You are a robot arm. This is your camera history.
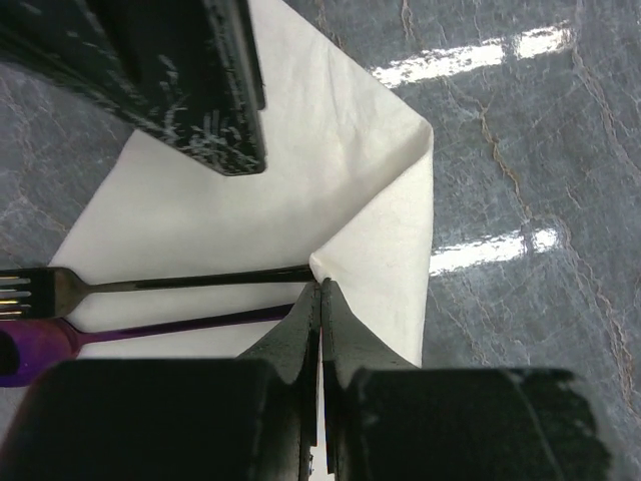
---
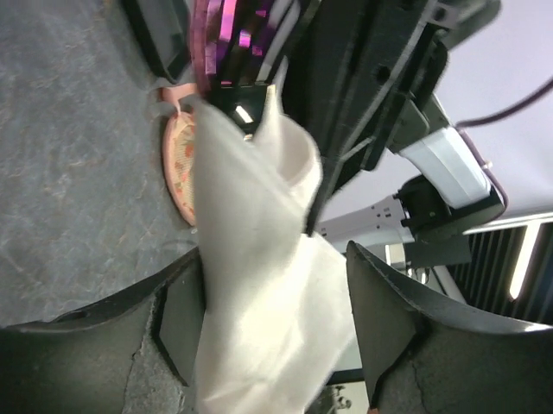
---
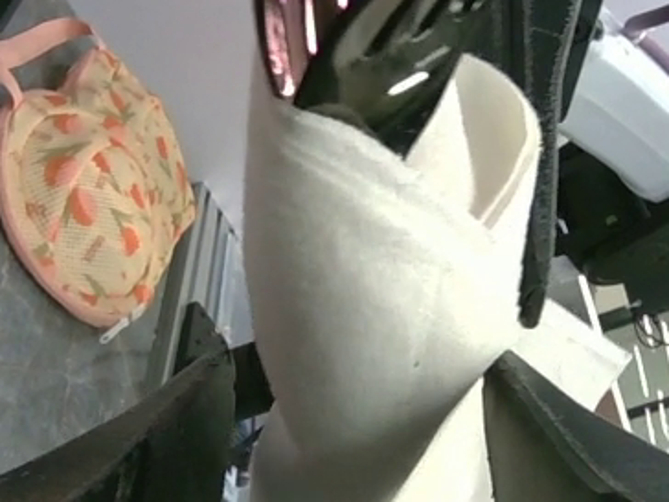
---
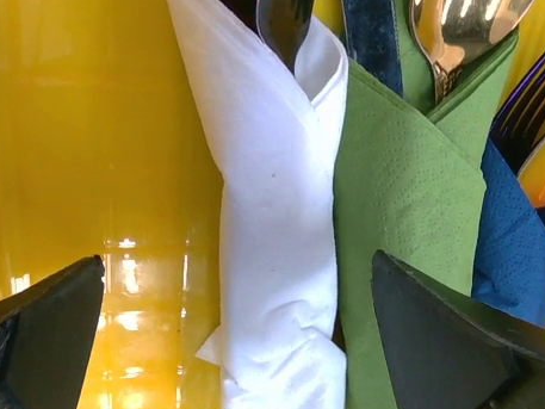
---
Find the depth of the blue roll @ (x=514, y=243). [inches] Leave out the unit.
7.0
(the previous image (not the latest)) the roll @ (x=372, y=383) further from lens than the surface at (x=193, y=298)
Nope
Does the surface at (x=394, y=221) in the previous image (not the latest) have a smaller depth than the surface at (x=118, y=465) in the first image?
Nope
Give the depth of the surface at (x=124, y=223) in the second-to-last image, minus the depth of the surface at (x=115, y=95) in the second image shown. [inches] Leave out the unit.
6.7
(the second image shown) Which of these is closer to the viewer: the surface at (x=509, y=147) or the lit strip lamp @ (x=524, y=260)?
surface at (x=509, y=147)
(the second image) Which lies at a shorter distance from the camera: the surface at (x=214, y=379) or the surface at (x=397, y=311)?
surface at (x=397, y=311)
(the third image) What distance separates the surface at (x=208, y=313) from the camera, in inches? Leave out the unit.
29.0
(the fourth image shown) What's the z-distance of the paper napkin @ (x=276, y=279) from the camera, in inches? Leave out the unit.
5.6
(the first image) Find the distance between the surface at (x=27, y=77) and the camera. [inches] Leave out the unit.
6.7
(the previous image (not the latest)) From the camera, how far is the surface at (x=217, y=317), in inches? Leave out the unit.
29.6
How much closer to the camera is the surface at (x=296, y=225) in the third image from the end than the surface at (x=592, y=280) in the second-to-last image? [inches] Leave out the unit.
14.0
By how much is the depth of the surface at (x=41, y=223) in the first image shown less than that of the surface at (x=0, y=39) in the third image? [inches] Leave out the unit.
14.2
